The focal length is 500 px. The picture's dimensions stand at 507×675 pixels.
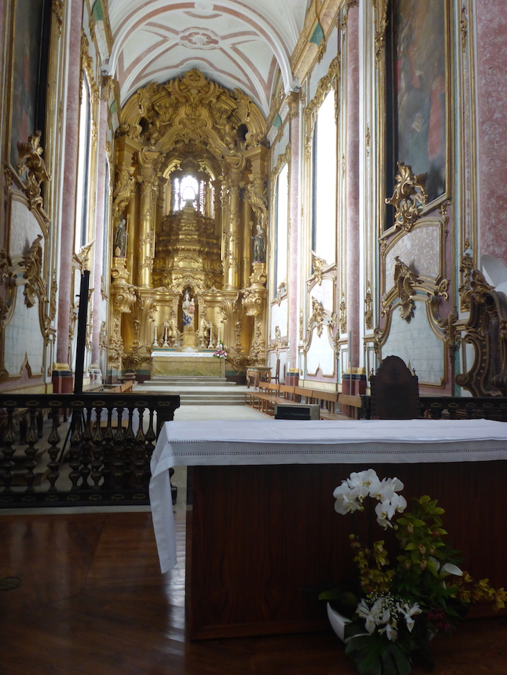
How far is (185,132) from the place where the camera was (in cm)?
2088

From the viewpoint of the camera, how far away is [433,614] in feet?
6.22

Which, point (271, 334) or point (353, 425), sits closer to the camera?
point (353, 425)

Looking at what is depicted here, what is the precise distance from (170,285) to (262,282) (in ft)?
12.6

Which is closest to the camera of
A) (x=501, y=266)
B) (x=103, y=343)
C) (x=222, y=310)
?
(x=501, y=266)

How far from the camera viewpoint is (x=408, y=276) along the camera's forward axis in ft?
26.2

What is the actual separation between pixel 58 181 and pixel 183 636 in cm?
838

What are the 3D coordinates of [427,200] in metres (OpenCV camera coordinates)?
(2.68, -2.11, 7.65)

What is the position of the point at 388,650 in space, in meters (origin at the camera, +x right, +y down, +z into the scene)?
(0.50, 1.15, 1.83)

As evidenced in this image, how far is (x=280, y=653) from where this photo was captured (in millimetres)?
1990

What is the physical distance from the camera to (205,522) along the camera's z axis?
6.98 feet

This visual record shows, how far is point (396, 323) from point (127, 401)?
5.56 meters

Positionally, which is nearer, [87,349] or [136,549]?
[136,549]

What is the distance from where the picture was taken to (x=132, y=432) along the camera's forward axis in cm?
436

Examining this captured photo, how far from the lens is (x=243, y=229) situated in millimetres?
20984

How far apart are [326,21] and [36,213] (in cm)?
955

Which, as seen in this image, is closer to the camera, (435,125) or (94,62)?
(435,125)

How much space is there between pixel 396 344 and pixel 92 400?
5.72 metres

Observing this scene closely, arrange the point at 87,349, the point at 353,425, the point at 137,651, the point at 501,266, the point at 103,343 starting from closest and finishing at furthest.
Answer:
the point at 137,651 < the point at 353,425 < the point at 501,266 < the point at 87,349 < the point at 103,343

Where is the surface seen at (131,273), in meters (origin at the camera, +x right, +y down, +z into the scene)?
(-4.90, -2.57, 19.97)

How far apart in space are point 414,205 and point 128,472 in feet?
20.2

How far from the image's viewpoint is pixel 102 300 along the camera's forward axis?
16.1 meters

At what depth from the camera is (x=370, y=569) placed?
202cm
